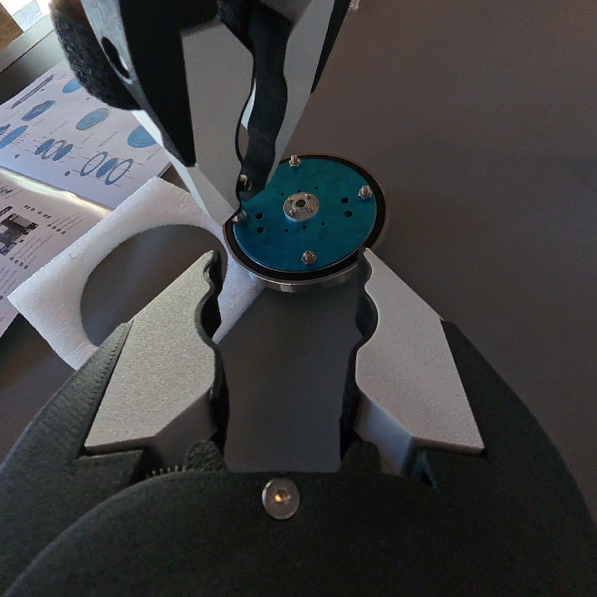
Prompt: What's the z-distance of the table seen at <503, 189> from the camera?
[A] 0.80 metres [B] 0.19 metres [C] 0.39 metres [D] 1.65 metres
Response: B

Prompt: Figure out the depth difference between the blue disc seen at <305, 225> and the closer pixel <15, 464>
[A] 0.05 metres [B] 0.11 metres
Response: B

Prompt: How far is the blue disc seen at <305, 225> from the table seen at <503, 189>?
[A] 0.08 metres [B] 0.06 metres [C] 0.04 metres [D] 0.13 metres
Response: D

Prompt: For pixel <137, 65> and the foam seen at <51, 294>, whose distance to the camera is larger?
[A] pixel <137, 65> [B] the foam seen at <51, 294>
Response: B

Prompt: So how far away from us is pixel <402, 303> in this picture?
[A] 0.10 metres [B] 0.21 metres
Response: A

Prompt: For the log: distance between pixel <335, 356> and the foam seen at <51, 294>?
[A] 0.17 metres [B] 0.35 metres
Response: A

Prompt: For this image, is the camera closer to pixel <37, 66> or not, when compared with pixel <80, 323>?
[A] No [B] Yes
Response: A

Prompt: Pixel <335, 356> vs pixel <114, 312>, which is nearer the lens?
[A] pixel <335, 356> [B] pixel <114, 312>
Response: A

